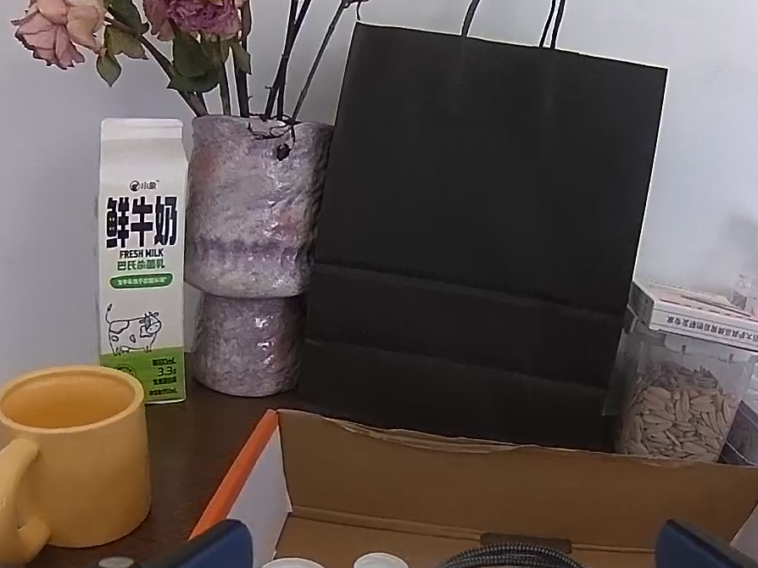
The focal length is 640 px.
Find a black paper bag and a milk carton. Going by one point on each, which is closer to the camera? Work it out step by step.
Black paper bag: pixel (484, 198), depth ≈ 48.0 cm
Milk carton: pixel (141, 209), depth ≈ 43.5 cm
Compare the depths: 43.5 < 48.0
Closer: milk carton
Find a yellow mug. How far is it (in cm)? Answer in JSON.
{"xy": [65, 477], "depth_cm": 28.7}
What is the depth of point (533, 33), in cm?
52.4
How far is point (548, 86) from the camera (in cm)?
45.4
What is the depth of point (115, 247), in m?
0.432
